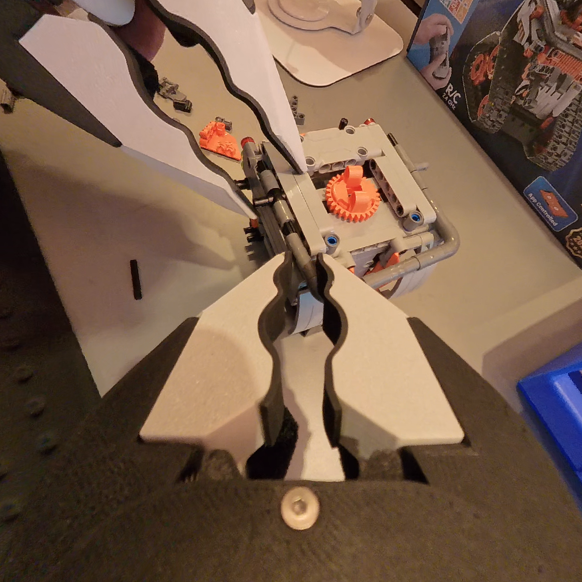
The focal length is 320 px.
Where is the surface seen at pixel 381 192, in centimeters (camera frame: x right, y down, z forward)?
(5.2, -5.6, 17.9)

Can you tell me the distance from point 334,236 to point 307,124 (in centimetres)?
22.2

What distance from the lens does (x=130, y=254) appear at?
0.250 metres

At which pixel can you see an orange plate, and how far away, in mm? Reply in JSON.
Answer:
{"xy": [220, 142], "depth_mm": 294}

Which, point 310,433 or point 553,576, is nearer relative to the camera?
point 553,576

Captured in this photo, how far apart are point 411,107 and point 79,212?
347mm

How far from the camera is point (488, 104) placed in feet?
1.028

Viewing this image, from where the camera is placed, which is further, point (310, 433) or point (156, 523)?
point (310, 433)

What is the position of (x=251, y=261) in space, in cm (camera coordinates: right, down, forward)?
(-3.1, -2.5, 26.0)

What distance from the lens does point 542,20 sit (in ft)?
0.810

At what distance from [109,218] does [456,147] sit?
34.5 centimetres

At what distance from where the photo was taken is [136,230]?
0.846 ft

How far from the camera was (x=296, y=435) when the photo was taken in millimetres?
216

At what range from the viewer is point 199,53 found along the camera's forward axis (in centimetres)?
34.0

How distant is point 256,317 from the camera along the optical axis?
95 mm

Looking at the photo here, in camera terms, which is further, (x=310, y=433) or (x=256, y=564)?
(x=310, y=433)

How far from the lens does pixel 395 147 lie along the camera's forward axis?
184mm

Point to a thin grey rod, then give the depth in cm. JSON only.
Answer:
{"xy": [301, 251], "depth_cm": 14.9}

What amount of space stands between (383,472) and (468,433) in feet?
0.067

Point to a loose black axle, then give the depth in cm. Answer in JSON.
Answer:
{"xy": [135, 279], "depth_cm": 23.8}
